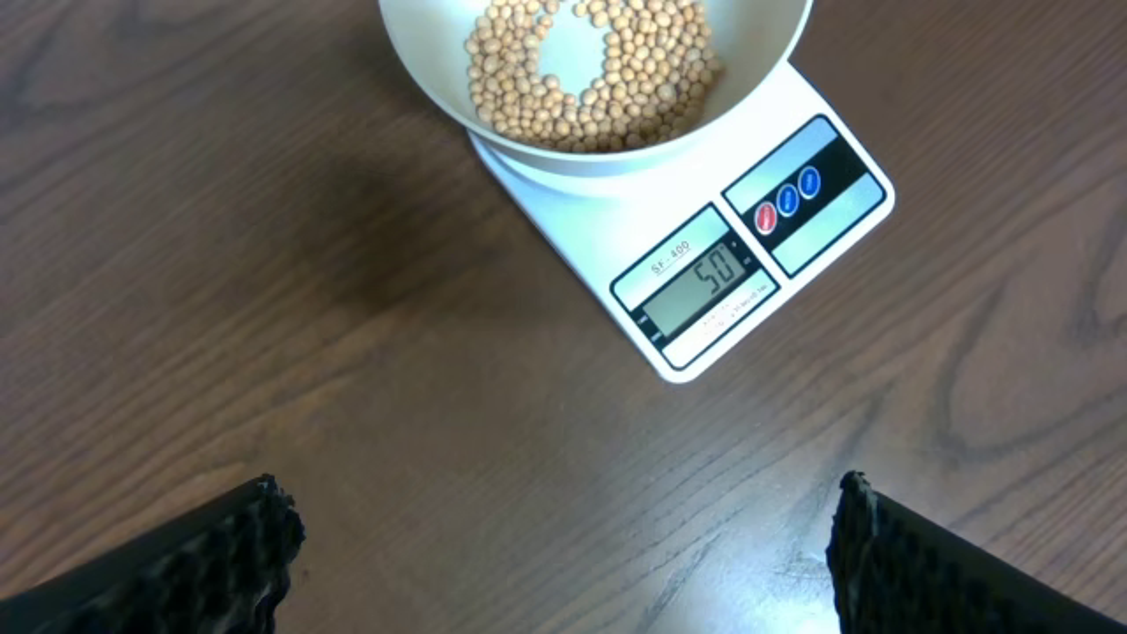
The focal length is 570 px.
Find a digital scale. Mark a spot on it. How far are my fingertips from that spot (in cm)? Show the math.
Where the fingertips would meet: pixel (562, 519), depth ≈ 9.5 cm
Digital scale: pixel (694, 238), depth ≈ 28.6 cm
Forward = object depth - fingertip depth = 28.6 - 9.5 = 19.1 cm
Right of the fingertips ≈ 6.4 cm
Down from the fingertips ≈ -7.3 cm
Total distance = √(forward² + right² + down²) = √(19.1² + 6.4² + (-7.3)²) = 21.4 cm
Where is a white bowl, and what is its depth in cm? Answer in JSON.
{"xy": [765, 37], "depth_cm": 23.4}
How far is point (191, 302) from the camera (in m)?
0.31
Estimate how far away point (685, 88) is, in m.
0.27
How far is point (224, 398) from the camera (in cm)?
30.2
